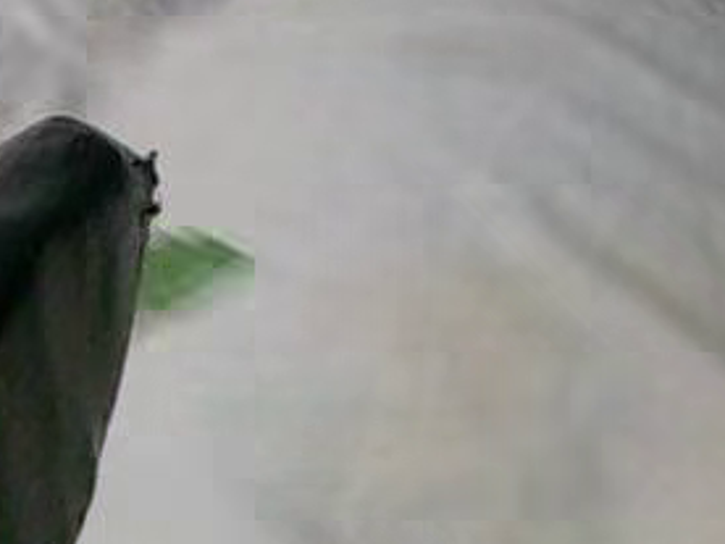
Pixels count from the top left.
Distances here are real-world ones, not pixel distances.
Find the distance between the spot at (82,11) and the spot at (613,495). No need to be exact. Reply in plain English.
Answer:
About 573 millimetres.
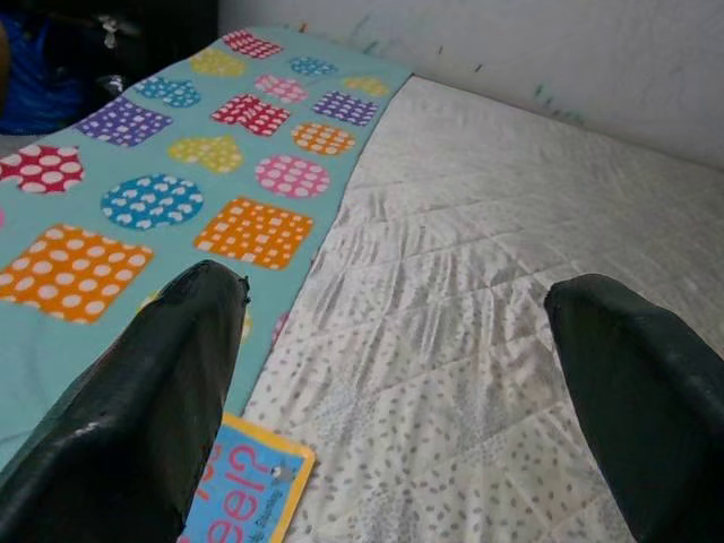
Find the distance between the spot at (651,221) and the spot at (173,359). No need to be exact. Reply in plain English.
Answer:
About 1107 millimetres.
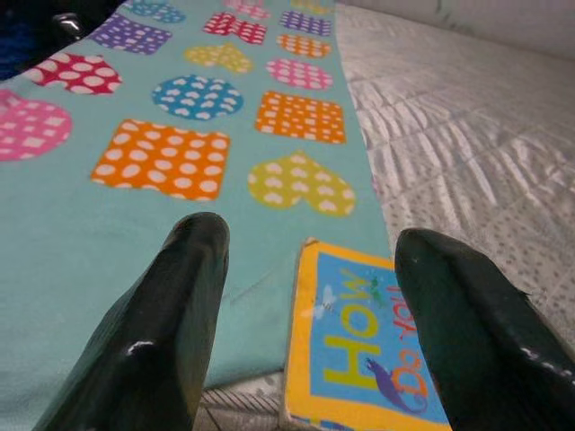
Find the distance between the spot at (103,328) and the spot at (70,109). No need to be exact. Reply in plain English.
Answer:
About 488 millimetres.
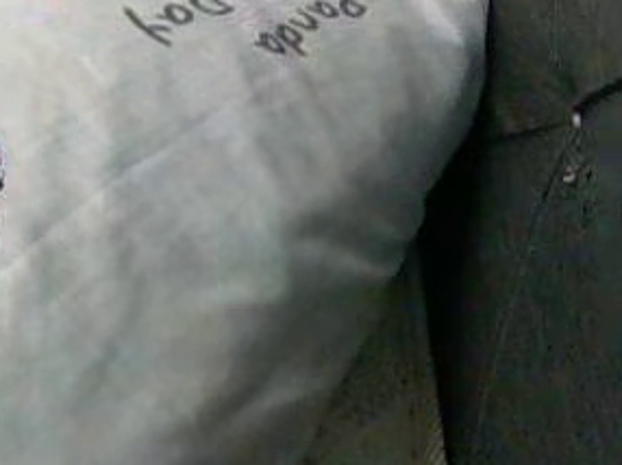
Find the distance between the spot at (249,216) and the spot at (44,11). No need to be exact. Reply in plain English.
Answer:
About 137 millimetres.
